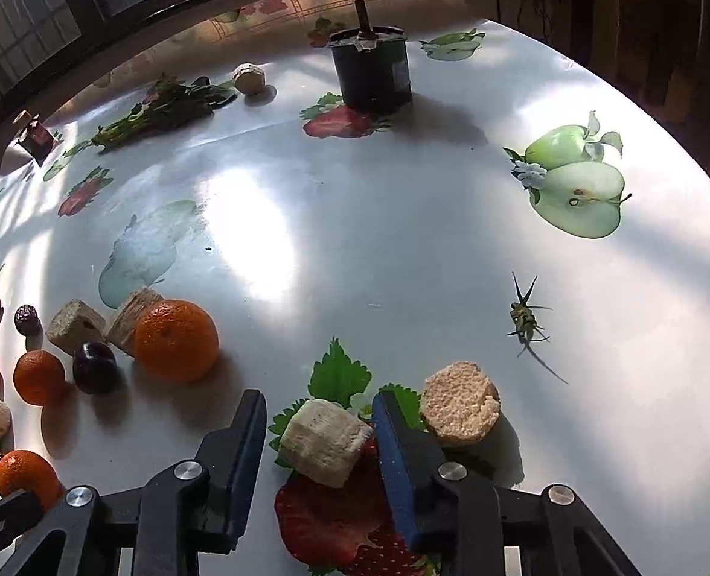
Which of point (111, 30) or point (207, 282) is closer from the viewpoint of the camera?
point (207, 282)

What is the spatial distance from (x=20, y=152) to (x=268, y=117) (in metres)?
0.617

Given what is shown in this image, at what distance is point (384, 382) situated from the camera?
0.441 ft

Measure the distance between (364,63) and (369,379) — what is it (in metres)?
0.222

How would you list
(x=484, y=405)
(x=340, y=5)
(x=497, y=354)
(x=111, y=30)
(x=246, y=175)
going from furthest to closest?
(x=111, y=30) > (x=340, y=5) > (x=246, y=175) > (x=497, y=354) > (x=484, y=405)

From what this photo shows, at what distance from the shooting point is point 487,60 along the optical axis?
289 millimetres

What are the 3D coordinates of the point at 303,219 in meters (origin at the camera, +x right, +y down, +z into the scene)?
(-0.028, -0.037, 0.197)

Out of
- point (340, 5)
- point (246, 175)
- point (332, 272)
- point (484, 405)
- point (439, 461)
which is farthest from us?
point (340, 5)

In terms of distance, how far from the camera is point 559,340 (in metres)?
0.131

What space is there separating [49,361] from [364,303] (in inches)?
6.45

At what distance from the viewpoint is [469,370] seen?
0.376ft

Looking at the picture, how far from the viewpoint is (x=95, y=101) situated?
481 millimetres

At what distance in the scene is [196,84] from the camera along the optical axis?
346 mm

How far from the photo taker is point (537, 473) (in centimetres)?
10.3

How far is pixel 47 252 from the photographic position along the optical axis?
239mm

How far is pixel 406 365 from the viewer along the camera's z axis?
0.137 metres

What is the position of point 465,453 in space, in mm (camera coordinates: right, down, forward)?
(39, 55, 113)

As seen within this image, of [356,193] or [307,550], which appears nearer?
[307,550]

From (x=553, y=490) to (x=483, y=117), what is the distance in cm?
24.6

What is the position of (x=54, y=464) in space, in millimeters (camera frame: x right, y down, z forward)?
(-150, 89, 124)

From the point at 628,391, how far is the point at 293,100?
0.329m

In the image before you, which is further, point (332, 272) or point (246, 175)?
point (246, 175)

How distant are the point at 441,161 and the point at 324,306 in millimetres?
121
